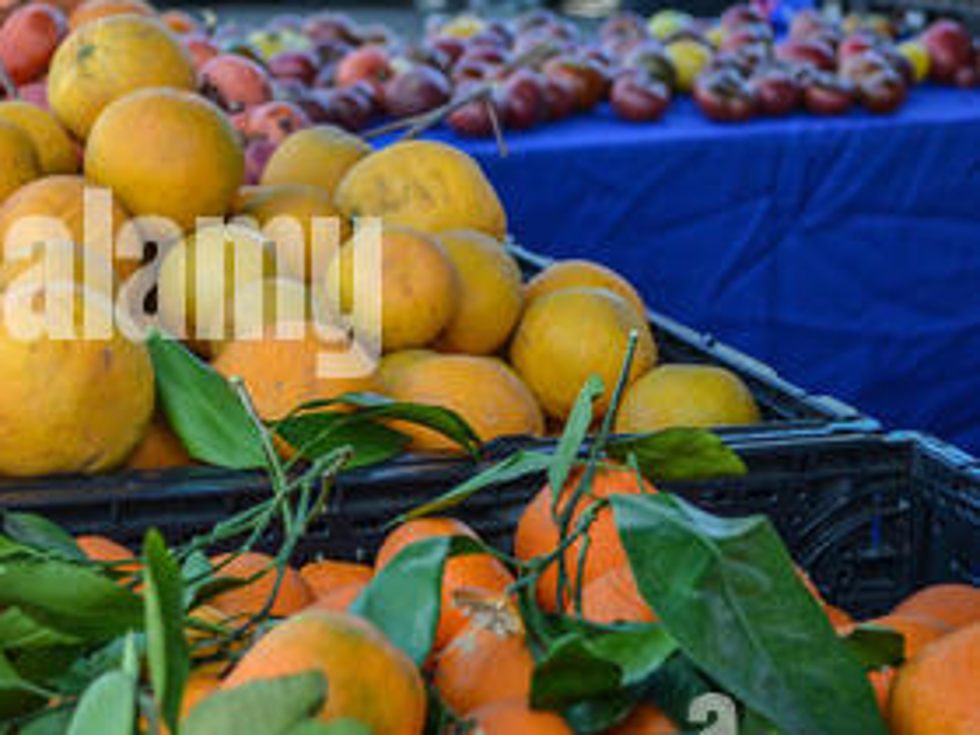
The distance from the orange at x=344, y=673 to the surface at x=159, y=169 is 42.7 centimetres.
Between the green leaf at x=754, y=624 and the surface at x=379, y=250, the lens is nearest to the green leaf at x=754, y=624.
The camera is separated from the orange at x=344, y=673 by 80.1 centimetres.
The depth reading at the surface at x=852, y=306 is 195.6 centimetres.
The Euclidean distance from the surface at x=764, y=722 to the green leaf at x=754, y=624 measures 3.1 centimetres.
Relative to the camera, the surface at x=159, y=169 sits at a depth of 118.3 centimetres.
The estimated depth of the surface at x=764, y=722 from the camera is 83.1 centimetres.
